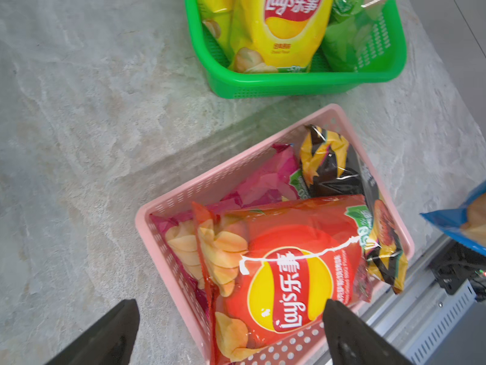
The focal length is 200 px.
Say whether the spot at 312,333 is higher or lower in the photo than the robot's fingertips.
Lower.
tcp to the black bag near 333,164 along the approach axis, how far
17.1 centimetres.
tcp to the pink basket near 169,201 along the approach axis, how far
16.0 centimetres.
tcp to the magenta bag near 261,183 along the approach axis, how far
17.9 centimetres.
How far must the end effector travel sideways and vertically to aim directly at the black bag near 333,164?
12.1 centimetres right / 0.3 centimetres up.
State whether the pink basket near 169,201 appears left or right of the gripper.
Left.
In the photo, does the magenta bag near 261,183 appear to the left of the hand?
Nope.
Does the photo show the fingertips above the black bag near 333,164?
Nope.
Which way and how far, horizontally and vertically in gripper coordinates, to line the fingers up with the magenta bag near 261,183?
3.7 centimetres right / 2.5 centimetres down.
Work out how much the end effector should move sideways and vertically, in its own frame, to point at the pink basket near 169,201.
7.9 centimetres left / 4.0 centimetres down.
